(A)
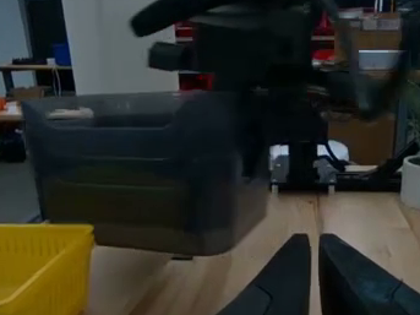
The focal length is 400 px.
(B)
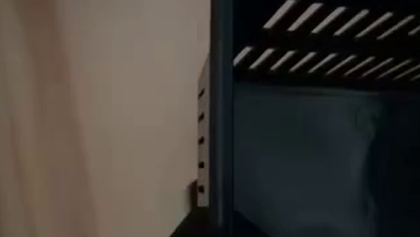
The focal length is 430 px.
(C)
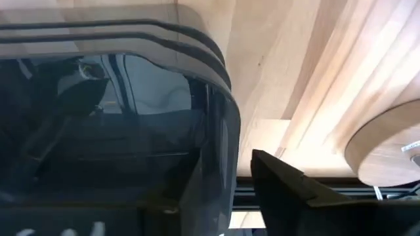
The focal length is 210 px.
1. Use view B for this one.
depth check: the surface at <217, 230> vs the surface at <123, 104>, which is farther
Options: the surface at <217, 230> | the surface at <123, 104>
the surface at <123, 104>
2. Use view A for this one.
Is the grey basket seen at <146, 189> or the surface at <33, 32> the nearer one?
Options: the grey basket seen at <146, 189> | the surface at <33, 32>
the grey basket seen at <146, 189>
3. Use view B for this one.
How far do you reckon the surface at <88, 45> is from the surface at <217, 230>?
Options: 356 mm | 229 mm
229 mm
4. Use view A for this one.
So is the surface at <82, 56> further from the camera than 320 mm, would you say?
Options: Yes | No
Yes
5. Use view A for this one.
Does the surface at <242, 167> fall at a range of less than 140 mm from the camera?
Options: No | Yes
No
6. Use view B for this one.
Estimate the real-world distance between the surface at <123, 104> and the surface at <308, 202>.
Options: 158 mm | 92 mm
158 mm
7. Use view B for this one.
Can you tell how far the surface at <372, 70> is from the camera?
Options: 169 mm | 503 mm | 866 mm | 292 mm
169 mm
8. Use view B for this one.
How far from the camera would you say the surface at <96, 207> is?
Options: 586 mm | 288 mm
288 mm
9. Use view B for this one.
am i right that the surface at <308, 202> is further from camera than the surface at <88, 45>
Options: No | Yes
No
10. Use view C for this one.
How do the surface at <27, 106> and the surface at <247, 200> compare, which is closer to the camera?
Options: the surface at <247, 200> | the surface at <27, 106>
the surface at <27, 106>
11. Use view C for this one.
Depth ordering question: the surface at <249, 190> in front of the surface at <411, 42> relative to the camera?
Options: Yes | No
No
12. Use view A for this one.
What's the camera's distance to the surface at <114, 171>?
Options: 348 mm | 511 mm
348 mm
